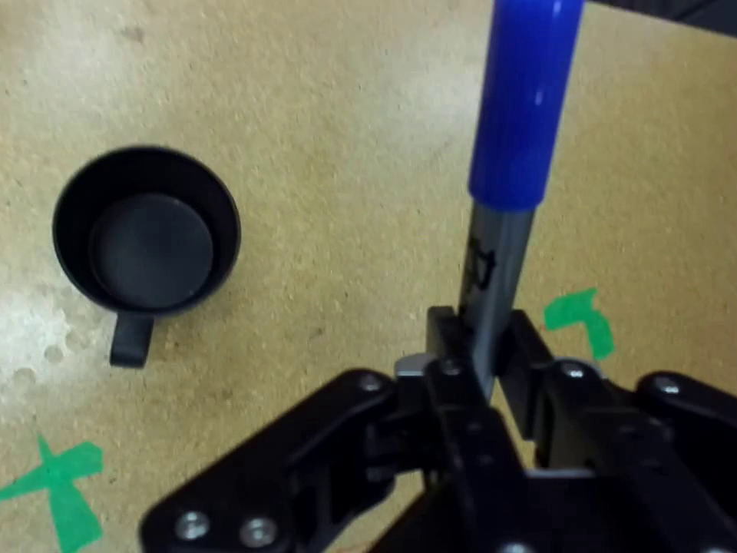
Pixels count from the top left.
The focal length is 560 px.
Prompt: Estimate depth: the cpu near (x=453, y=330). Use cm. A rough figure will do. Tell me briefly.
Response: I can't find the cpu in this picture.

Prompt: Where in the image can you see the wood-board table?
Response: (x=349, y=216)

